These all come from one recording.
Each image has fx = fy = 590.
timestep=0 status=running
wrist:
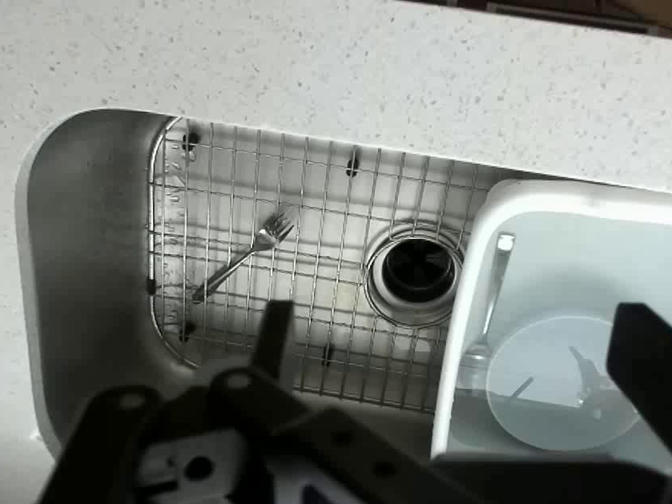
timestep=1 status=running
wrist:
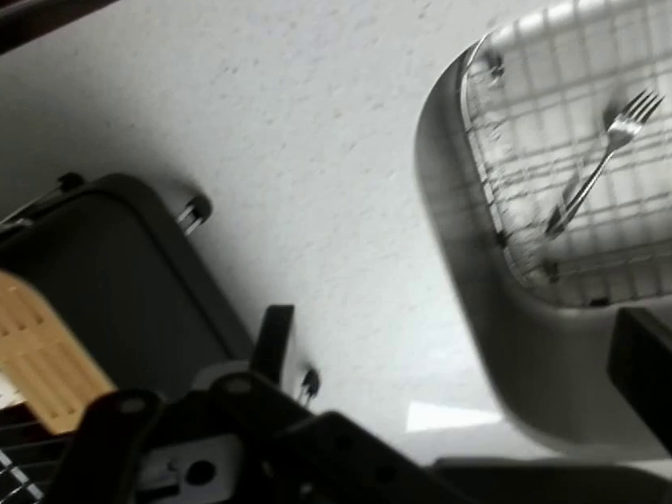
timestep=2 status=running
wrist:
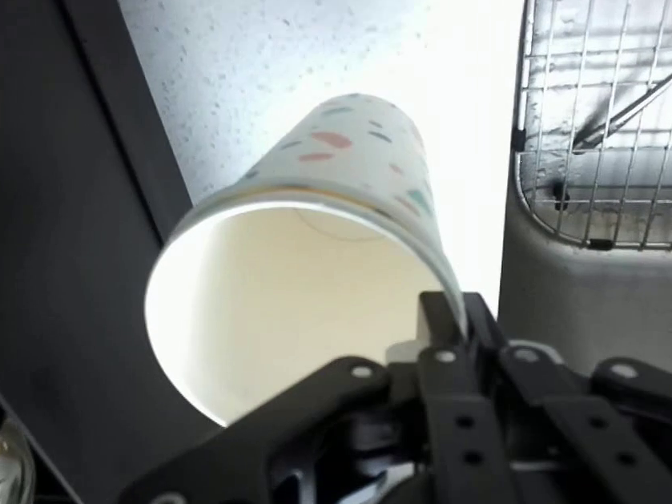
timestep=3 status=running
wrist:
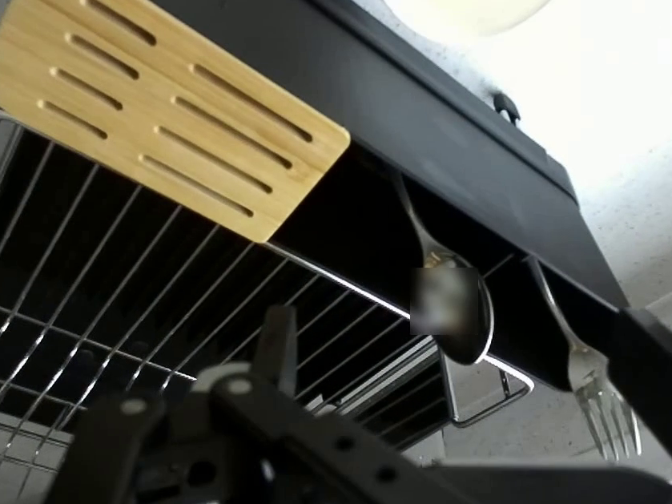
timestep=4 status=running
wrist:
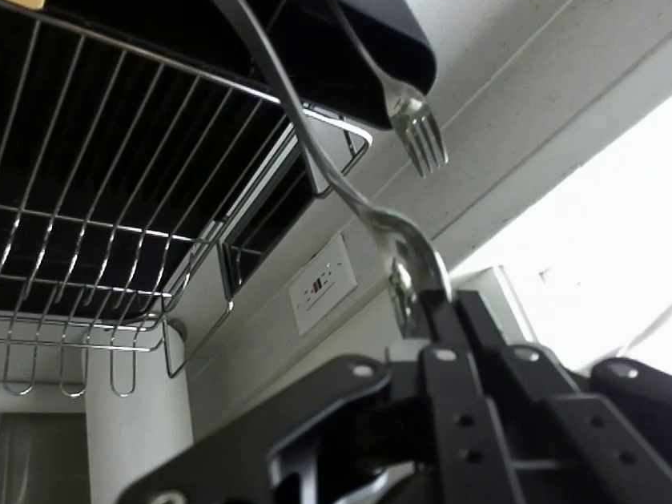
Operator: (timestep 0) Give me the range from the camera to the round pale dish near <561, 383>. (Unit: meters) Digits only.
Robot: 0.610
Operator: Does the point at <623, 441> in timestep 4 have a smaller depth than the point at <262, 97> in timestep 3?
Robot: yes
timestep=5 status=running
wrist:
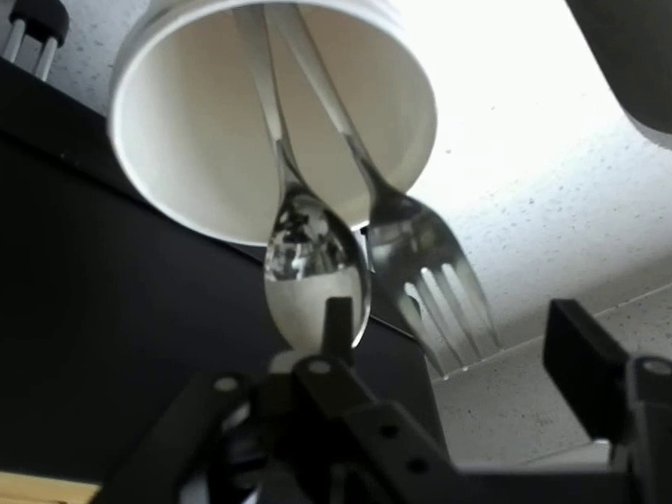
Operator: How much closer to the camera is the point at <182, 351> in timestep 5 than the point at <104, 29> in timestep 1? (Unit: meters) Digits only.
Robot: 0.222
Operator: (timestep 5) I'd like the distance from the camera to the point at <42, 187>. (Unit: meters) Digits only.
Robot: 0.187
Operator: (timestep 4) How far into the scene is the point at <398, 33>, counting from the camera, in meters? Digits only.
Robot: 0.300
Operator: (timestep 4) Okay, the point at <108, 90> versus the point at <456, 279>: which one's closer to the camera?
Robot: point at <108, 90>
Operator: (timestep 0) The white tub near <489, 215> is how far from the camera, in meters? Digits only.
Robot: 0.427
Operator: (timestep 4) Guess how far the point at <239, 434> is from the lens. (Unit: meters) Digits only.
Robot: 0.099
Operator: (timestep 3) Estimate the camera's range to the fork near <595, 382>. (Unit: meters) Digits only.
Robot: 0.296
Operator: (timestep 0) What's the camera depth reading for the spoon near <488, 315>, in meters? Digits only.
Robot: 0.591
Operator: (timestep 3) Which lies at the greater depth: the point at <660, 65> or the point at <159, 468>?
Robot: point at <660, 65>
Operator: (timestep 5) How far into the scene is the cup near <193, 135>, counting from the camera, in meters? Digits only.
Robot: 0.189
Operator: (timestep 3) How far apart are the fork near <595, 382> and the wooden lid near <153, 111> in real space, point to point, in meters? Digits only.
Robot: 0.244
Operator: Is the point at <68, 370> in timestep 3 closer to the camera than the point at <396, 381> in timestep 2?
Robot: no
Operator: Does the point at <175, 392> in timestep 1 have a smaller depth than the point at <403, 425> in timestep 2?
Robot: no
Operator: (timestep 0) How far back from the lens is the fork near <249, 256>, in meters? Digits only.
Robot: 0.690
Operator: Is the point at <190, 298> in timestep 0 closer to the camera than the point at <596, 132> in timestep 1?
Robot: no
